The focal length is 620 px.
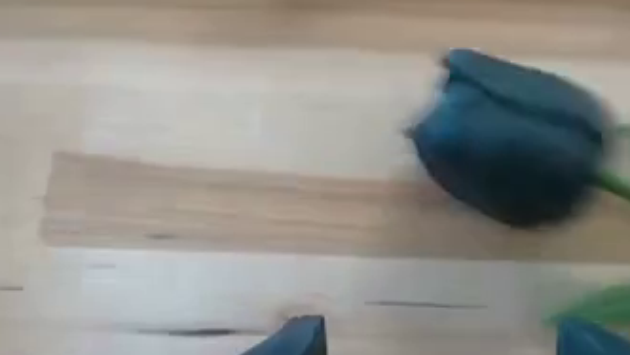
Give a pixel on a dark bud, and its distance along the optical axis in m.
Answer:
(513, 135), 0.140 m

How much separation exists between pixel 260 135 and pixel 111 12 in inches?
2.35

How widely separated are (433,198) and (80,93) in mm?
102

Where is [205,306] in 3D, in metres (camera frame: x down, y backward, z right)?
(0.033, -0.159, -0.027)

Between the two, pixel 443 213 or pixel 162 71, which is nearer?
pixel 443 213

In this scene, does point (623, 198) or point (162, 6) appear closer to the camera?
point (623, 198)

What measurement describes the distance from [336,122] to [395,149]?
18 millimetres

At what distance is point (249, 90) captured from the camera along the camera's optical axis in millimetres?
179

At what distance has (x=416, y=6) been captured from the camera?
18.4 cm

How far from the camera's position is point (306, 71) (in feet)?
0.589

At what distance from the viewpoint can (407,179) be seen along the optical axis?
0.165 m

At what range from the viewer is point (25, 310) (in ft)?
0.536

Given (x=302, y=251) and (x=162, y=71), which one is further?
(x=162, y=71)

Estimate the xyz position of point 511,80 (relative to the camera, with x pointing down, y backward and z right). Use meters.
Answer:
(-0.023, -0.147, 0.047)

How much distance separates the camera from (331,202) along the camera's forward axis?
0.165m

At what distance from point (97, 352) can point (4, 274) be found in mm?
33

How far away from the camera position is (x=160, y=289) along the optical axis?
161 millimetres

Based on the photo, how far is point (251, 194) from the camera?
0.551 feet
